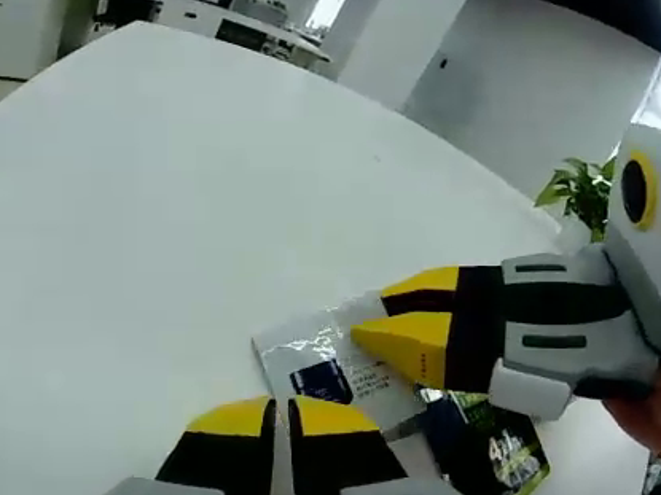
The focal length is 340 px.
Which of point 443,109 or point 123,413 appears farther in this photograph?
point 443,109

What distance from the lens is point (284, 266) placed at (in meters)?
0.190

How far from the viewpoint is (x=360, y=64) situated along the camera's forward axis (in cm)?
226.6

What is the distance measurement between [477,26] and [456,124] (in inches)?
43.99

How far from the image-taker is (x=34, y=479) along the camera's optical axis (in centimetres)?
5.2

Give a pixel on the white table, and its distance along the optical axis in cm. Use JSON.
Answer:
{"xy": [102, 255], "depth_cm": 12.9}

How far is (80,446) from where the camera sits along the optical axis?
71 millimetres

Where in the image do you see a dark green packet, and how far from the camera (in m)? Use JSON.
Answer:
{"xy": [497, 454], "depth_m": 0.154}

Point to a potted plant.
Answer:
[580, 183]

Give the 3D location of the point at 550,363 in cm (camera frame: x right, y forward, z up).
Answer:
(7.7, 9.2, -3.9)

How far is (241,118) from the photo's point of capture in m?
0.331

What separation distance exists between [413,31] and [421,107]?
102.1 cm

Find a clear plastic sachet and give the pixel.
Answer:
(311,368)

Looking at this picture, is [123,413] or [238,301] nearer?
[123,413]

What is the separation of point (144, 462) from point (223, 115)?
31.8cm

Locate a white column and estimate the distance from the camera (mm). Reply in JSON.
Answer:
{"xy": [405, 0], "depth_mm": 1969}

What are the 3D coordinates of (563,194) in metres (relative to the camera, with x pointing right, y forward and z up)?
(0.797, 0.931, 0.168)

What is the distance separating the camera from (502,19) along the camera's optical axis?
2.328 m

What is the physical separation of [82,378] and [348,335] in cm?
11.2

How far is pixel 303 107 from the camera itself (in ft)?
1.598

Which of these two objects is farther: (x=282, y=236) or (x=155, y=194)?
(x=282, y=236)

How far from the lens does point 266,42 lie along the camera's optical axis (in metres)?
2.488
